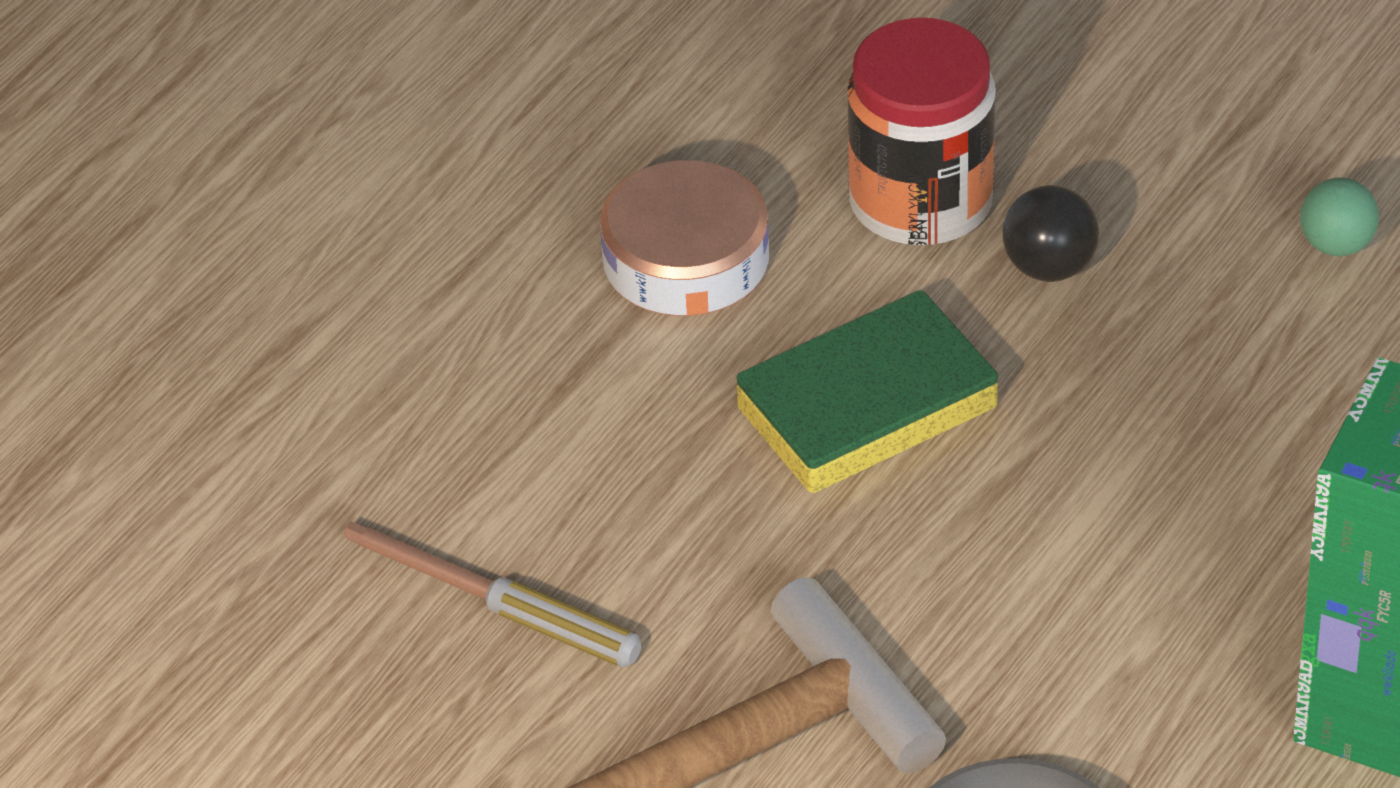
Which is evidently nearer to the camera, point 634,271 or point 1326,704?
point 1326,704

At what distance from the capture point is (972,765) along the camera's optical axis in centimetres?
216.8

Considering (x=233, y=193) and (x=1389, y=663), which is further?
(x=233, y=193)

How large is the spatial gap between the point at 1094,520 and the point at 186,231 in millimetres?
503

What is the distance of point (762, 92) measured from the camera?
2.508 metres

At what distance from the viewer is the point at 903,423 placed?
7.589ft

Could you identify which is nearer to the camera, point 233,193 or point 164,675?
point 164,675

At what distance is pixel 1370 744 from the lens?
7.132ft

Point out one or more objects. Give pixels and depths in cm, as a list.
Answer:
- screwdriver (514,601): 225.0 cm
- can (684,238): 238.6 cm

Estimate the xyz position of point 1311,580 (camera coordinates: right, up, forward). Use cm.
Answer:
(27.2, -8.3, 211.3)

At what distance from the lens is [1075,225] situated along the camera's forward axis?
2373mm

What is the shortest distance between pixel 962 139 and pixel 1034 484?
0.604ft

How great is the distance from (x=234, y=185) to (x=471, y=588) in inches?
12.59

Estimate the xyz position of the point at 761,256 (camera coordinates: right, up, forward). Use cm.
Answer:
(3.1, 6.9, 239.7)

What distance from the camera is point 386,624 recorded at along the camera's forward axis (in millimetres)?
2265

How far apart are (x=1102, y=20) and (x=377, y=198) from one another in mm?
402

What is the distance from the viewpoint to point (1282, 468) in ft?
7.593

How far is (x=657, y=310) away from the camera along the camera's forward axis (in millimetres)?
2393
